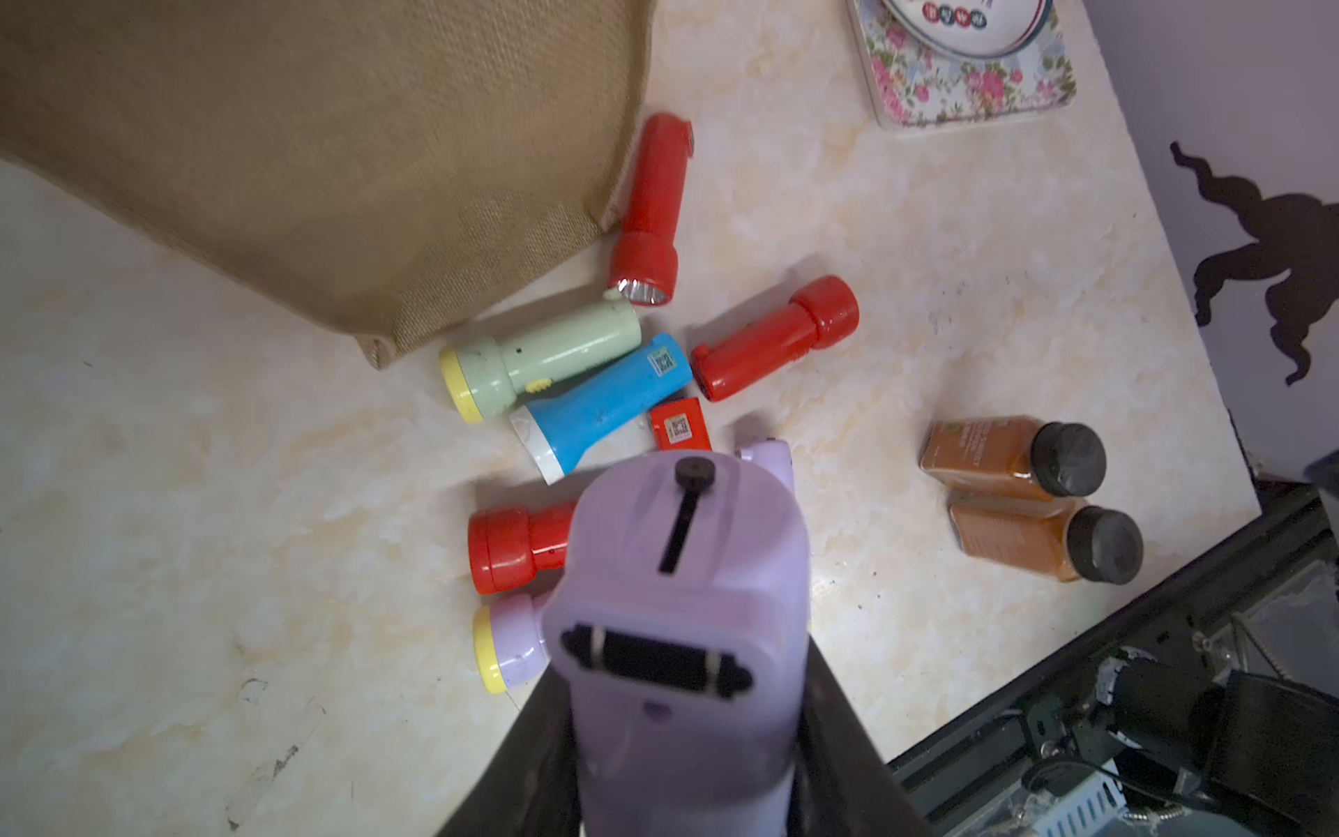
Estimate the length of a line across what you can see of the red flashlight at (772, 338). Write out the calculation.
Real size ≈ 12.5 cm
Endpoints: (695, 377), (854, 297)
Size in the image = sqrt((854 - 695)^2 + (377 - 297)^2) = 178 px
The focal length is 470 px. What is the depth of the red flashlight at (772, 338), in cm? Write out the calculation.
Depth = focal length * real size / size in the image = 470 * 12.5 / 178 = 33.0 cm
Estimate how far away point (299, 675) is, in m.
0.271
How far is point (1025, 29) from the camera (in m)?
0.418
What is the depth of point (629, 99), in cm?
21.7
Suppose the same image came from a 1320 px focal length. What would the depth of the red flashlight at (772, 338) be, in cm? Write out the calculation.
Depth = focal length * real size / size in the image = 1320 * 12.5 / 178 = 92.7 cm
